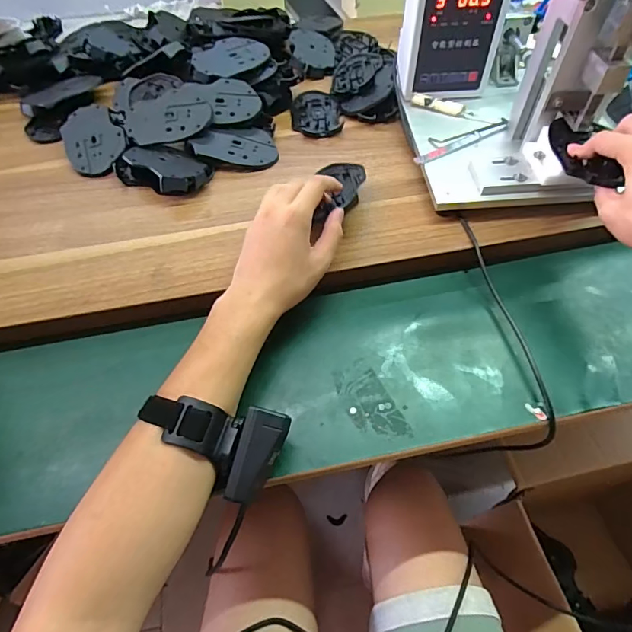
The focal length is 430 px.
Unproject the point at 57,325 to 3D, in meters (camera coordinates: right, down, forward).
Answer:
(-0.251, 0.009, 0.418)

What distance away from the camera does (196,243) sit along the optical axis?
1.514ft

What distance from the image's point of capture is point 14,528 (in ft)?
1.09

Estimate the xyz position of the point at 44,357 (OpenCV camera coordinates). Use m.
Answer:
(-0.259, 0.040, 0.411)

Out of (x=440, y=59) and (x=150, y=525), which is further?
(x=440, y=59)

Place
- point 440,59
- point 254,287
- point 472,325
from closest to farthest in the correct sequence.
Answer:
point 254,287
point 472,325
point 440,59

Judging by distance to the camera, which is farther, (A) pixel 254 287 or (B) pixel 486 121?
(B) pixel 486 121

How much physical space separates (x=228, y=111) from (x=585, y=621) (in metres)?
1.15

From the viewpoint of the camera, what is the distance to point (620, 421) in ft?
2.24

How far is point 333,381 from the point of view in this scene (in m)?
0.40

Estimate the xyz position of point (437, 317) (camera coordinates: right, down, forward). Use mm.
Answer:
(122, 2, 434)

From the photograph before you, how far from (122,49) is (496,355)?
28.33 inches

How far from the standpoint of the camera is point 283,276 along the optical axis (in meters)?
0.37

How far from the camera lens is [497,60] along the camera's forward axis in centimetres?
59.6

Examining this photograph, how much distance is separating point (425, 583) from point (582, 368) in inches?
10.42

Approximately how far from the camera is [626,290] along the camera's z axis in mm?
445

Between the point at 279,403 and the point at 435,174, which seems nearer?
the point at 279,403

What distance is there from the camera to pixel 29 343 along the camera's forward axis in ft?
1.35

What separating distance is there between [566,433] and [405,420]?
449 mm

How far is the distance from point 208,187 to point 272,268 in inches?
8.16

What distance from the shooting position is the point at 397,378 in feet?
1.30

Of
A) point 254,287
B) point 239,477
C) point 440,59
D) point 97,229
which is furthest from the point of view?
point 440,59

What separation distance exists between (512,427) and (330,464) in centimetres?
15.8
